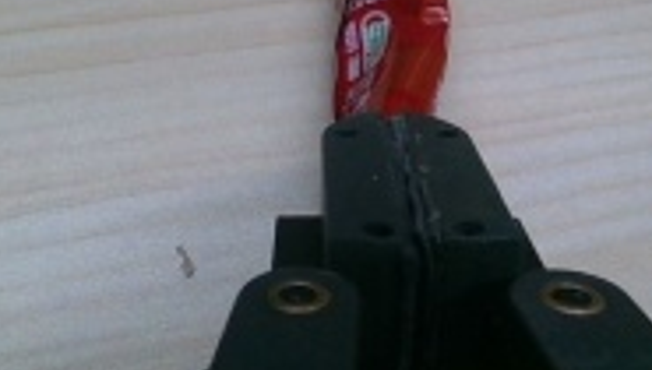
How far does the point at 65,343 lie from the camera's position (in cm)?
11.6

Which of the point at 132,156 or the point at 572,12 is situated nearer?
the point at 132,156

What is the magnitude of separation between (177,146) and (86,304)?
0.03 metres

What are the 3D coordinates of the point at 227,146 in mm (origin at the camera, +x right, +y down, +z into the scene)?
(-17, -7, 135)

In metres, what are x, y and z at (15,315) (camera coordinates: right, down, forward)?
(-0.047, 0.020, 0.117)

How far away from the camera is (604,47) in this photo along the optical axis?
6.04 inches

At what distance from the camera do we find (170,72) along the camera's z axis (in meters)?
0.14

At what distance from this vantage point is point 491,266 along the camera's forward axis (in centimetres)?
7.9

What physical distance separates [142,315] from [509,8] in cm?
9.5

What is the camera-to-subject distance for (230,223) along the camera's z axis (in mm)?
128

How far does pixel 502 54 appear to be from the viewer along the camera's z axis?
0.15 m

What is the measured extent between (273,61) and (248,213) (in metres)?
0.03

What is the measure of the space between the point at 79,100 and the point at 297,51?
0.137 feet

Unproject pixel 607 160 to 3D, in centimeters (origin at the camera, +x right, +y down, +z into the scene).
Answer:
(5.2, -0.5, 14.0)

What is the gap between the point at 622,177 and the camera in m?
0.14

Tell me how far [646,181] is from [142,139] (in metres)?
0.09

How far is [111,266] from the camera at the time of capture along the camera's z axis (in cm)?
12.2

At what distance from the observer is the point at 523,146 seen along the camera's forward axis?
0.14m

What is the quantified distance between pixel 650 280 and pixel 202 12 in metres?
0.10
